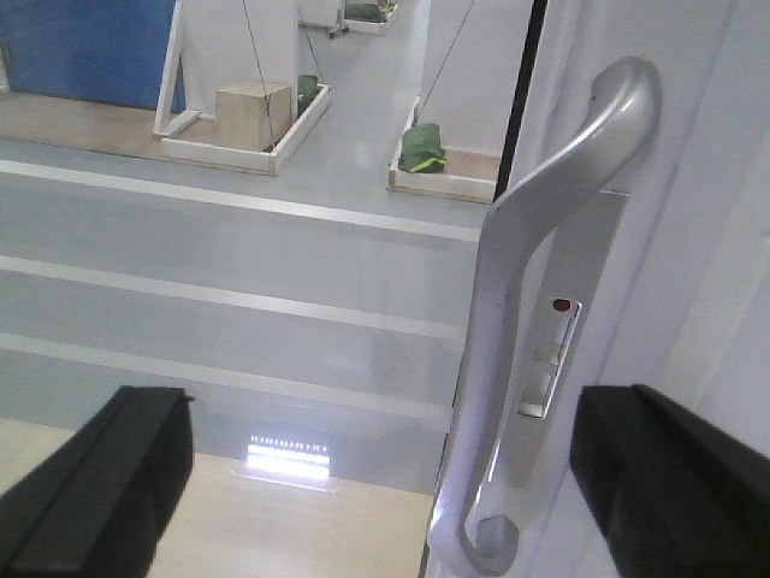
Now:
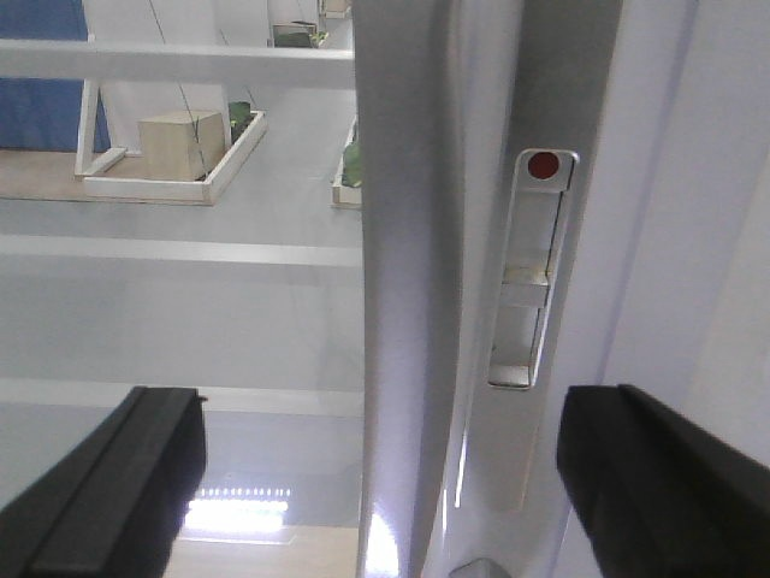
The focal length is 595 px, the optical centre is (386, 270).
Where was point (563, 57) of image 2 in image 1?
[577, 256]
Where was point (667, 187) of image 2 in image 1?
[631, 324]
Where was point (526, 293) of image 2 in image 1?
[545, 367]
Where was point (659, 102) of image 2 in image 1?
[629, 283]
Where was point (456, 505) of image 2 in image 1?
[488, 481]
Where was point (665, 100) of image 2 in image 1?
[632, 283]
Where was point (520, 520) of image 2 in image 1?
[527, 495]
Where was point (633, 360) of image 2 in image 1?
hidden
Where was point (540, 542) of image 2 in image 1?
[538, 510]
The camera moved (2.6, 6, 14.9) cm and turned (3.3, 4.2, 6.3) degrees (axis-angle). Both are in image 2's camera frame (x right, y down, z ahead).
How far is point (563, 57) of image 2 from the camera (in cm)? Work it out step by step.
Same point in image 1: (577, 256)
Lens distortion: small
Corrected for the turn = (577, 256) rotated by (-3.3, -4.2, -6.3) degrees = (529, 272)
Parallax in y = 272 - 57 = 215 px
Pixels from centre = 272 - 270 = 2 px
Depth = (focal length * move down - pixels from centre * move ahead) / parallax = (595 * 6 - 2 * 14.9) / 215 = (3570 - 29.8) / 215 = 3540.2 / 215 = 16.5 cm
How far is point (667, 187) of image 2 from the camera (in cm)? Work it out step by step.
Same point in image 1: (631, 324)
Lens distortion: small
Corrected for the turn = (631, 324) rotated by (-3.3, -4.2, -6.3) degrees = (589, 332)
Parallax in y = 332 - 187 = 145 px
Pixels from centre = 332 - 270 = 62 px
Depth = (focal length * move down - pixels from centre * move ahead) / parallax = (595 * 6 - 62 * 14.9) / 145 = (3570 - 923.8) / 145 = 2646.2 / 145 = 18.2 cm
